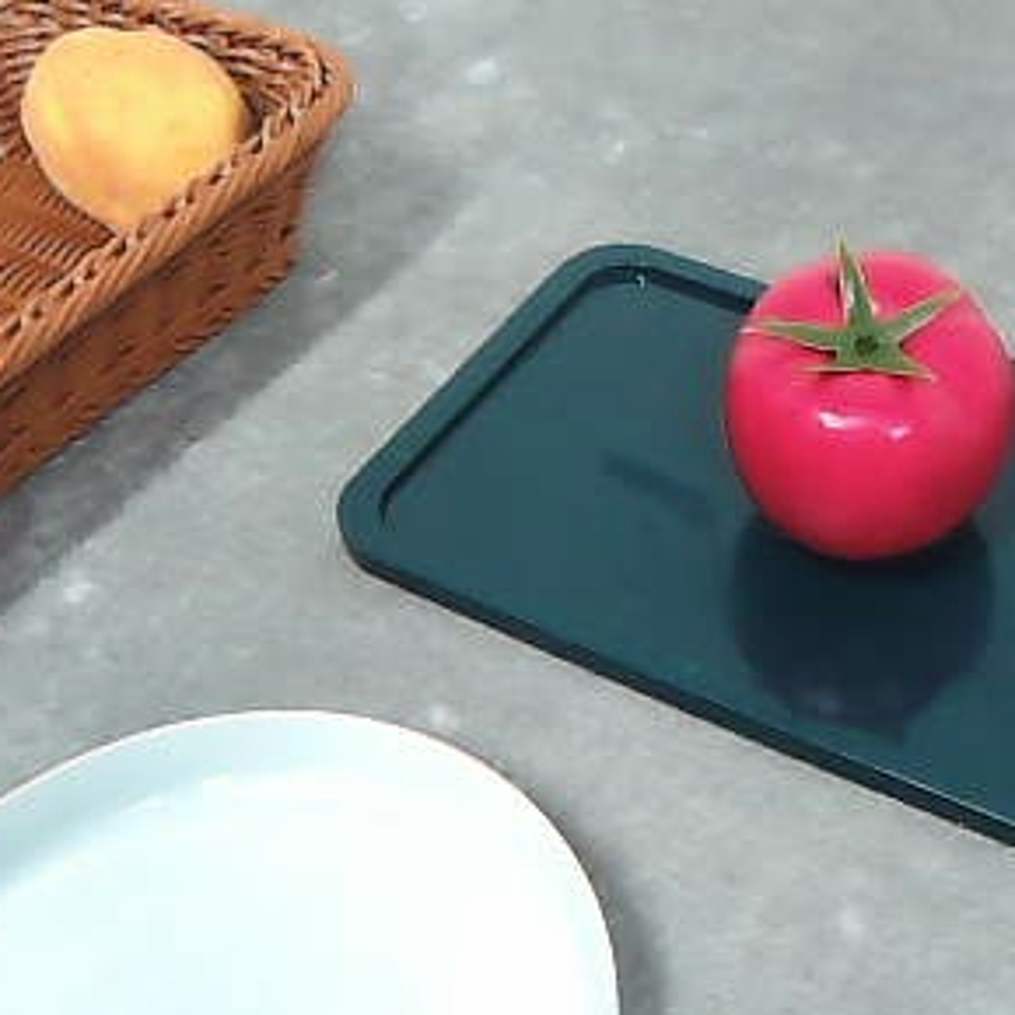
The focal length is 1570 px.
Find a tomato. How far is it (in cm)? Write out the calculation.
Location: (869, 379)
Edges: (869, 253), (869, 558)
Size in the image = 558 − 253 = 305 px
Real size ≈ 8.1 cm
Depth = focal length × real size / size in the image = 1570 × 8.1 / 305 = 41.7 cm
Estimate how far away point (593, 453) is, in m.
0.483
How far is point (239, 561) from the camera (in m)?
0.469
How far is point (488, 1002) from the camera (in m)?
0.365
